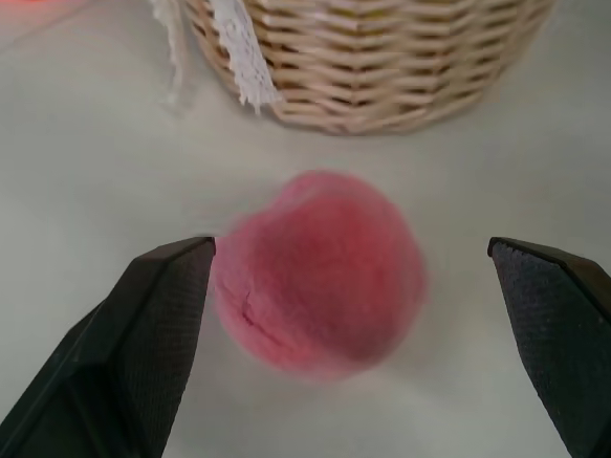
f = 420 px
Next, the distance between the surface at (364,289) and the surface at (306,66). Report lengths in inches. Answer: about 4 inches
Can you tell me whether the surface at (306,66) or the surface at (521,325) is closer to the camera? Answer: the surface at (521,325)
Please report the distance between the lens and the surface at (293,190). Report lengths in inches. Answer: about 5 inches
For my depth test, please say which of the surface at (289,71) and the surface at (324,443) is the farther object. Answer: the surface at (289,71)
